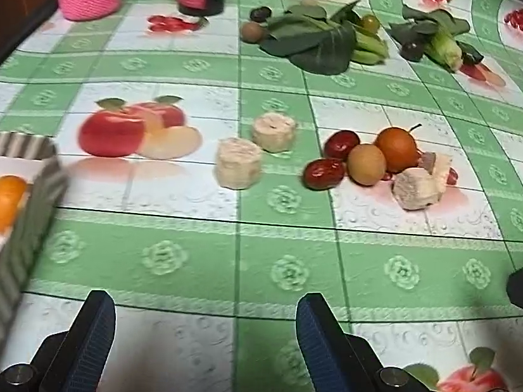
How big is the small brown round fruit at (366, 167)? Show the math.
Real size ≈ 2.7 cm
Opposite edges: (366, 143), (366, 186)
Size in pixels = 186 - 143 = 43 px
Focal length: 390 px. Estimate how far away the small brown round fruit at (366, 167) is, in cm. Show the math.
Distance from the camera = focal length · real size / size in pixels = 390 · 2.7 / 43 = 24.5 cm
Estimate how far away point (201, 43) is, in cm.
36.9
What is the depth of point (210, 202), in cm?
23.3
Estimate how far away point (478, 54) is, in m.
0.38
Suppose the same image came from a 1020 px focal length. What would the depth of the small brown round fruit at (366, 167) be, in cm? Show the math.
Distance from the camera = focal length · real size / size in pixels = 1020 · 2.7 / 43 = 64.0 cm
